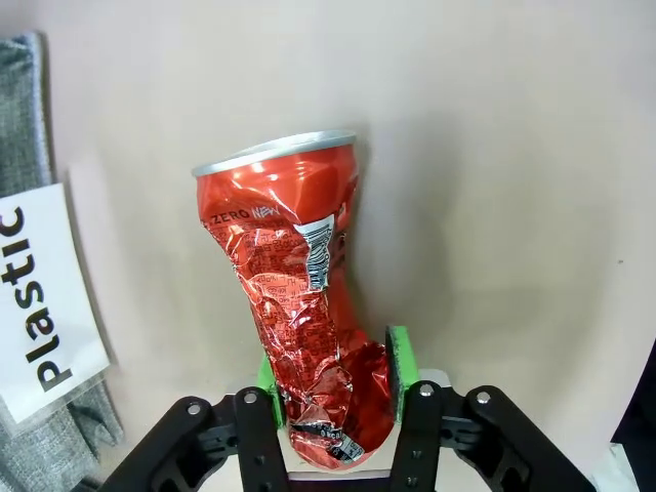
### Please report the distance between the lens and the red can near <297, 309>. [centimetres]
10.7

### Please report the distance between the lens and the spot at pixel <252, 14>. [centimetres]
12.4

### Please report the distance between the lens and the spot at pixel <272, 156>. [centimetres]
9.0

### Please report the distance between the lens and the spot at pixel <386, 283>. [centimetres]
15.2

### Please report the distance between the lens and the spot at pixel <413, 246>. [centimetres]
14.5

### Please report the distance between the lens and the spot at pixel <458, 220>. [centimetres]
14.0

